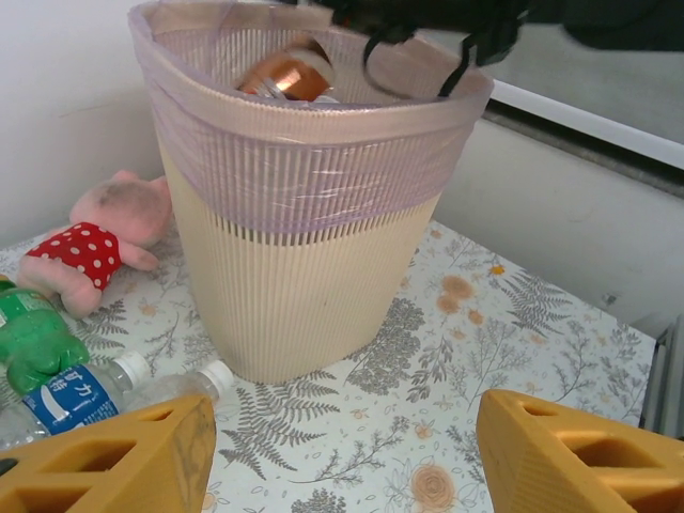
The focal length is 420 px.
**Question:** What would the camera-frame (x right, y forward, z up) coordinates of the green bottle be, in mm, if you shifted the origin to the gripper's fingertips?
**Answer:** [-273, 277, -37]

